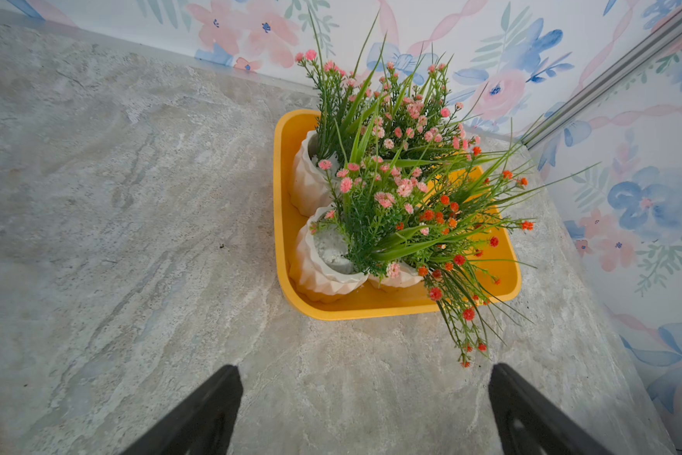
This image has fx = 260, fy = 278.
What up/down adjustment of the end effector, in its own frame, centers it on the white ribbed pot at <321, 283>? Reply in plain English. The gripper's vertical error to the white ribbed pot at <321, 283>, expressed in its own frame, is 76mm down.
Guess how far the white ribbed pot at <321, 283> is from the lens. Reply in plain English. The white ribbed pot at <321, 283> sits 259mm from the camera.
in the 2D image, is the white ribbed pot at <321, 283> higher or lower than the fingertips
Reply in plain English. The white ribbed pot at <321, 283> is higher in the 2D image.
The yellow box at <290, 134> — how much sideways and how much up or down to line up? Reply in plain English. Pointing the fingers straight at the yellow box calls for a shift of 93mm to the left and 38mm up.
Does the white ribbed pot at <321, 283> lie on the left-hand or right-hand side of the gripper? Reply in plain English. To bring the tool in line with the white ribbed pot at <321, 283>, nudge it left.
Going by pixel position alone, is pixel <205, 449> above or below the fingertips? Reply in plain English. Pixel <205, 449> appears below the fingertips in the camera image.
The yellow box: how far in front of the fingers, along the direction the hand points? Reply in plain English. In the gripper's forward direction, the gap from the tips to the yellow box measures 272mm.
